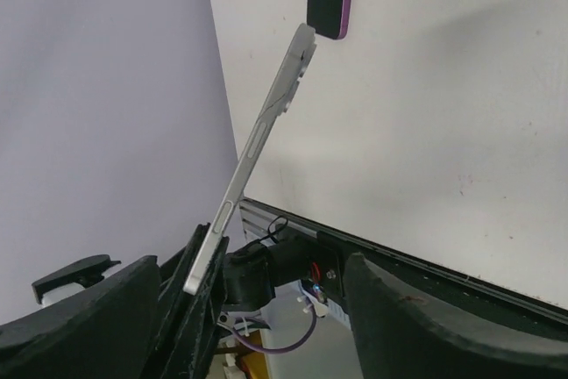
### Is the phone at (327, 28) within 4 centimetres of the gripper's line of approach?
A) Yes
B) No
B)

